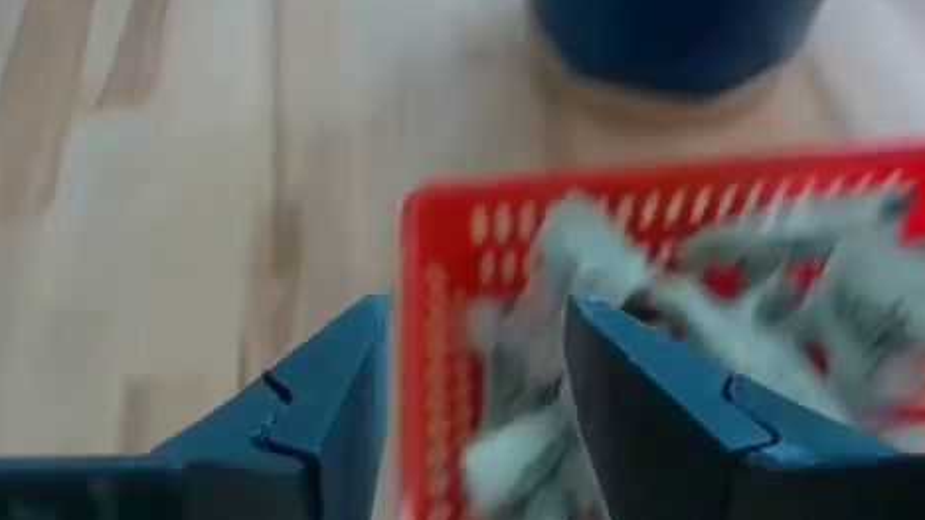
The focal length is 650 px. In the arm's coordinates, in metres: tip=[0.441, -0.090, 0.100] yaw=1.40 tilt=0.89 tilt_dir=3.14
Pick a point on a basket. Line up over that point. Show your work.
Basket: at (910, 206)
Where the gripper would land: (521, 416)
Offset right in the picture ~ 0.107 m
Offset up in the picture ~ 0.051 m
Picture right, in the arm's axes = (cos(yaw), sin(yaw)) = (cos(1.40), sin(1.40)) = (0.170, 0.985)
Picture up, in the arm's axes = (-sin(yaw), cos(yaw)) = (-0.985, 0.170)
Move = offset right * picture right + offset up * picture up = 0.107 * (0.170, 0.985) + 0.051 * (-0.985, 0.170) = (-0.032, 0.114) m
New position = tip + move = (0.441, -0.090) + (-0.032, 0.114) = (0.409, 0.024) m
Length of the move = sqrt((-0.032)**2 + 0.114**2) = 0.118 m
Lined up before moving (within 0.02 m)? 0.118 >= 0.02, so no
